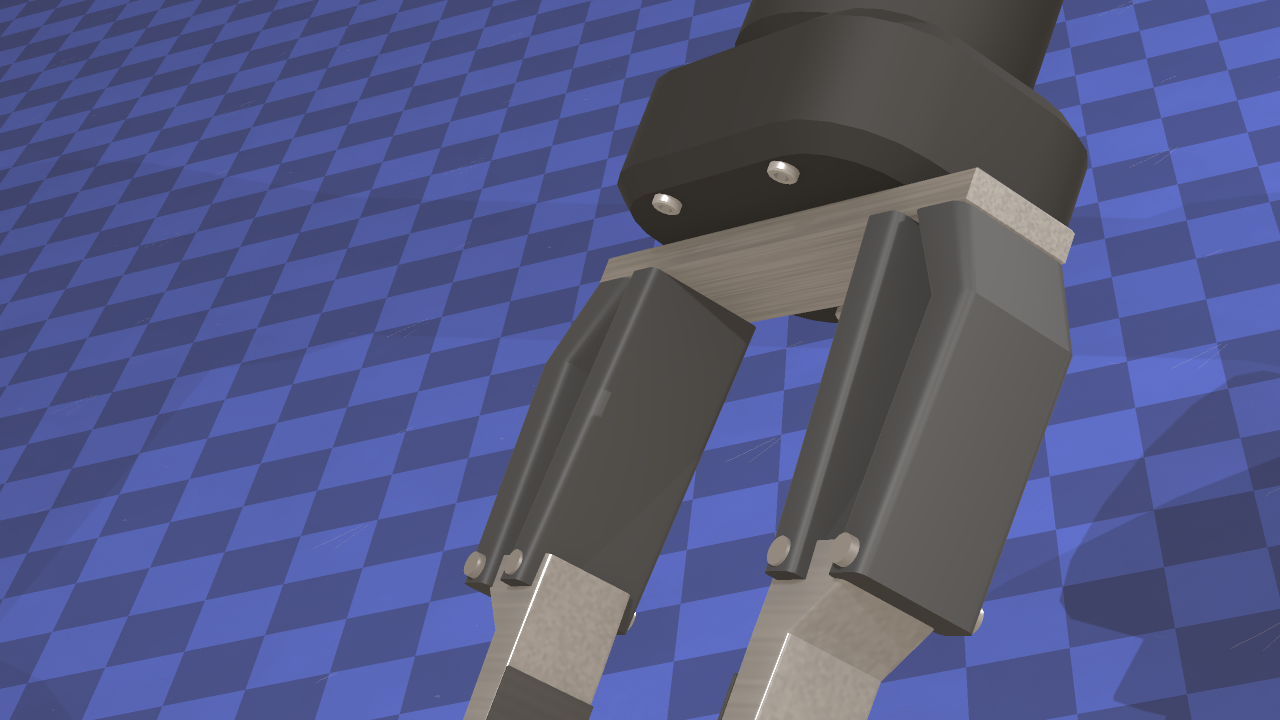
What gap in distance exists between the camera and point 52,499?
42.81 inches

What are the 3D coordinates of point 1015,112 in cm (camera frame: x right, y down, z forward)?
(5.8, -3.8, 37.3)

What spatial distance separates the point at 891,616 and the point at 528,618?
3.38 inches

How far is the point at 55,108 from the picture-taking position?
5.154ft

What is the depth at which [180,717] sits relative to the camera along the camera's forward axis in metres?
0.901

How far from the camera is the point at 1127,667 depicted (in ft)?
2.504

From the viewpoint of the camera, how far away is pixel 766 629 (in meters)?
0.341

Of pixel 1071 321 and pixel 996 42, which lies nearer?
pixel 996 42

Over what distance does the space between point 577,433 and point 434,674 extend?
479 mm

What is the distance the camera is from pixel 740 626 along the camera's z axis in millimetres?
845

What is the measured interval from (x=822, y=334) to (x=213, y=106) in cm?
60.0

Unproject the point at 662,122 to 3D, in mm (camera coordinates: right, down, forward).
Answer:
(4, -40, 404)

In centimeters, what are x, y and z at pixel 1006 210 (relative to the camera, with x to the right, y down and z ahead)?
(5.3, -2.2, 35.2)

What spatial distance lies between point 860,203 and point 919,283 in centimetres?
2.0

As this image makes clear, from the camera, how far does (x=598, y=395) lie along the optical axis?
41.3 centimetres

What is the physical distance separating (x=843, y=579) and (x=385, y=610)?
0.608m

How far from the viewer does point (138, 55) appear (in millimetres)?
1616

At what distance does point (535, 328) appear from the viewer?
1.092 metres

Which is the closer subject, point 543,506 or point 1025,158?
point 1025,158

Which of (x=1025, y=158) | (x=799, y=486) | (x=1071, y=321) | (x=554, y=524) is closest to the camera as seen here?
(x=799, y=486)

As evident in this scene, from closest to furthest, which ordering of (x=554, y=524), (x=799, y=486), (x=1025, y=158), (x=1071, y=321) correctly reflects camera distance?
(x=799, y=486) → (x=1025, y=158) → (x=554, y=524) → (x=1071, y=321)

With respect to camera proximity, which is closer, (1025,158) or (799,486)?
(799,486)
